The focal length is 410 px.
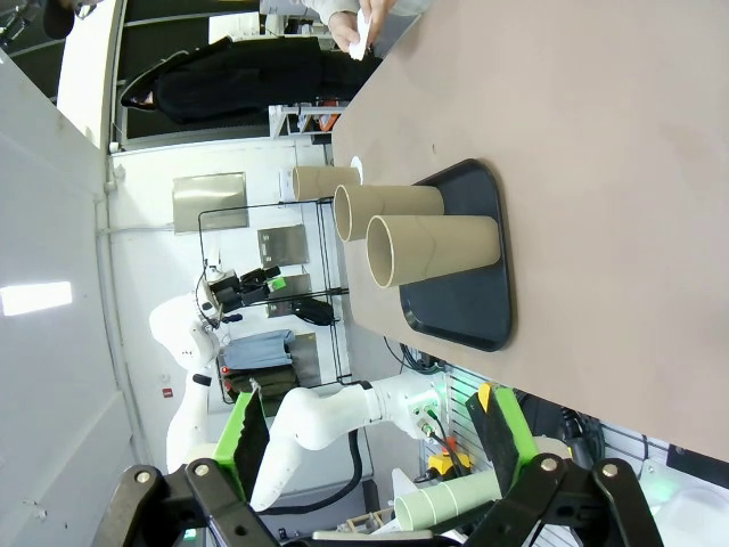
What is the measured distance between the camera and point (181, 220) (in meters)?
3.984

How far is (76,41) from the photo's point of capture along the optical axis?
3180 millimetres

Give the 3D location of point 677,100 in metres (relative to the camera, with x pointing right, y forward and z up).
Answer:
(0.250, 0.242, 0.151)

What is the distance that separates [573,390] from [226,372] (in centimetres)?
391.7

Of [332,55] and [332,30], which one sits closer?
[332,30]

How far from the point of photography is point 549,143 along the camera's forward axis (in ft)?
1.309

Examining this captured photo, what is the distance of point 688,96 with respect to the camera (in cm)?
23.1

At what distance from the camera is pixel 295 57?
2.098 meters

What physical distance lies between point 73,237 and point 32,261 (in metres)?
0.780

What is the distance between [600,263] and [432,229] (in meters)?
0.192

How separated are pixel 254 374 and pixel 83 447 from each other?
1856 mm

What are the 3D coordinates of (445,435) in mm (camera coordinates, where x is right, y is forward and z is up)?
(195, 980, -370)

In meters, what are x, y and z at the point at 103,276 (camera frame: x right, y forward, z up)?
(-2.643, 3.546, 0.116)

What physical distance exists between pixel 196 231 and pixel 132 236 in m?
0.708

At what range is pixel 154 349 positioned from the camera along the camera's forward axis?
3902 mm

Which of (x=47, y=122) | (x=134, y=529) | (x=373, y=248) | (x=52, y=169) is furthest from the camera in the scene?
(x=52, y=169)

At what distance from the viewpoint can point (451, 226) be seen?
480 mm

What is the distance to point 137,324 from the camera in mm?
3850

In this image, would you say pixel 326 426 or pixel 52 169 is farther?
pixel 52 169

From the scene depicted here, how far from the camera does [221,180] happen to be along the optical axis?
4111 mm

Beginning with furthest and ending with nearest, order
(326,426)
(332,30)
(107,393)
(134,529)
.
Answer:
1. (107,393)
2. (326,426)
3. (332,30)
4. (134,529)

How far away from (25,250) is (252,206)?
7.993ft

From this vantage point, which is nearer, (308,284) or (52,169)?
(52,169)
